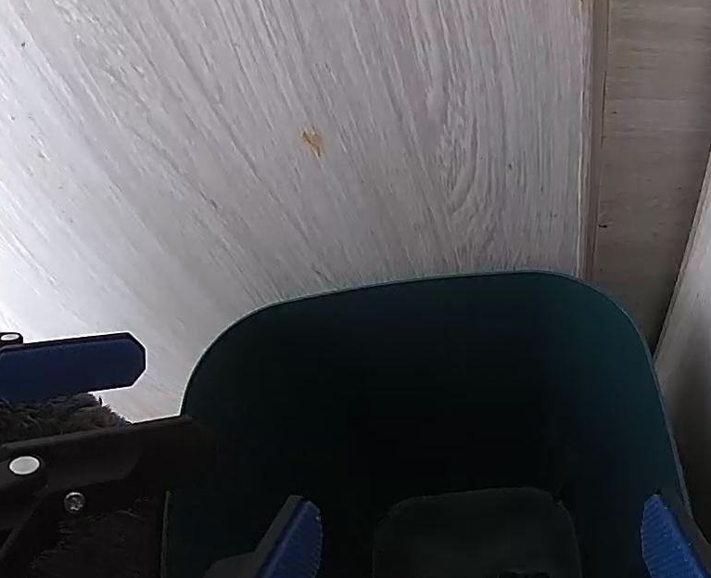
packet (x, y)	Can't see any packet.
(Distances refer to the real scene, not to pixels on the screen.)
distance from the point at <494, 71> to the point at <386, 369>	18.3 cm.
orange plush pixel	Not found.
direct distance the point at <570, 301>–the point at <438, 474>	24.5 cm.
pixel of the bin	<426, 291>
